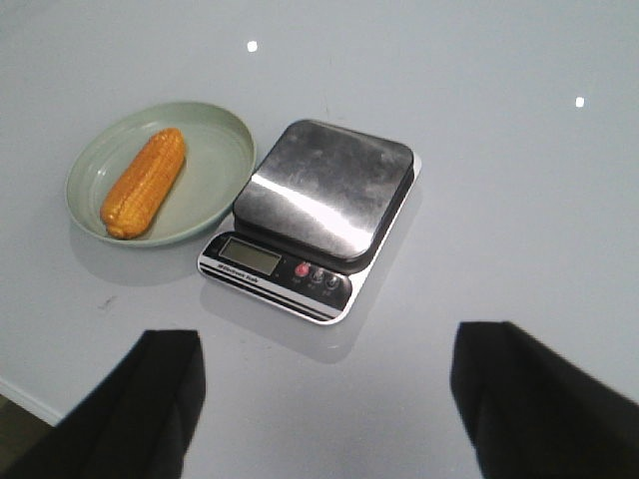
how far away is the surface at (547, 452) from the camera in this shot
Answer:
~7.7cm
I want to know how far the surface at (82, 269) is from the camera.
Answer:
~47.1cm
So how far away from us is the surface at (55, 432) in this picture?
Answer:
~8.0cm
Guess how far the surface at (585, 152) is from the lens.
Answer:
~50.1cm
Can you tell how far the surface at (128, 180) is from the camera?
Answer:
~47.3cm
